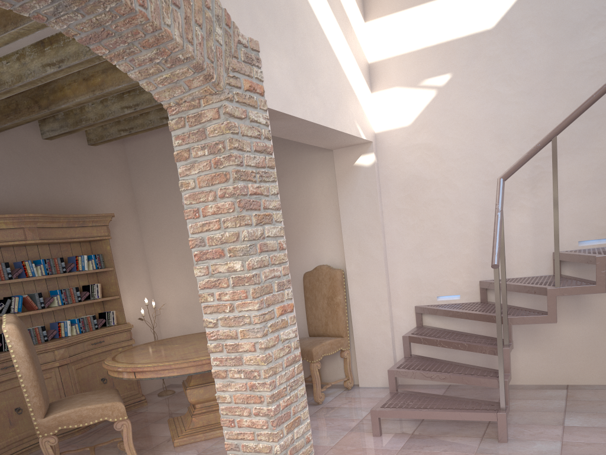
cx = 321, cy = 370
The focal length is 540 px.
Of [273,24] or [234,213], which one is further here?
[273,24]

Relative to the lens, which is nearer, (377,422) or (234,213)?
(234,213)

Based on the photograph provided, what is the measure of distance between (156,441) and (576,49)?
445 cm

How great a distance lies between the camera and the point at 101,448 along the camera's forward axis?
14.8ft

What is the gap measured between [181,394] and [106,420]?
0.90 metres

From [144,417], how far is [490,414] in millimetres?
3324

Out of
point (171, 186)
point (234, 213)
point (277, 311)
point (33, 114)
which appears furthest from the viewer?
point (171, 186)

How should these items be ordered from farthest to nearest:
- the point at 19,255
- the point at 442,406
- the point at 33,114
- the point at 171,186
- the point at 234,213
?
the point at 171,186 → the point at 19,255 → the point at 33,114 → the point at 442,406 → the point at 234,213

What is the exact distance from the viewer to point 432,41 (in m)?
4.37

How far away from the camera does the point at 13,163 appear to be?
4791mm

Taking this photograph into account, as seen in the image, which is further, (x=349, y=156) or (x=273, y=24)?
(x=349, y=156)

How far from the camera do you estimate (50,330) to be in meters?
4.96

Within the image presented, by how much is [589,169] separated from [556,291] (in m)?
1.24

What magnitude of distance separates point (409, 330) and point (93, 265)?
3162 millimetres

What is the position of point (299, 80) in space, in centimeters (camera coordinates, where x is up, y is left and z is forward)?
(189, 14, 349)

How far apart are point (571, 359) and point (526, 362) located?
36 cm

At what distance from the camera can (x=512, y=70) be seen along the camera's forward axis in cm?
418

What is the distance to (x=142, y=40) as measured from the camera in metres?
2.43

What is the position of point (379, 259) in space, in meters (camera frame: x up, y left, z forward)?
(1.03, -0.53, 4.94)

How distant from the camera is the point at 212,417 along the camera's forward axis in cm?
453

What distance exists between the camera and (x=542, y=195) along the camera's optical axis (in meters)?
4.31

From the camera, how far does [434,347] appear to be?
198 inches

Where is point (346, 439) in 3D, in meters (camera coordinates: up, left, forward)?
(-0.51, -0.19, 3.98)
